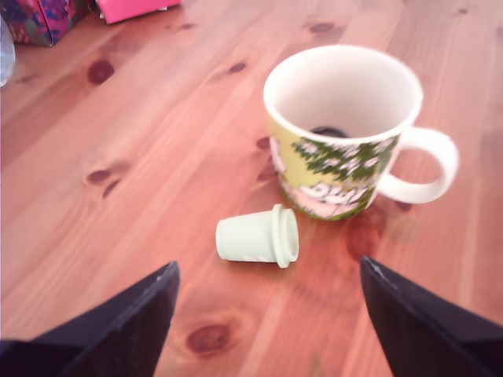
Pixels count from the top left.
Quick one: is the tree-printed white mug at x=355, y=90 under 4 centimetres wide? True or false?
false
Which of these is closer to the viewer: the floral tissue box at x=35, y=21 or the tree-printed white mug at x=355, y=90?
the tree-printed white mug
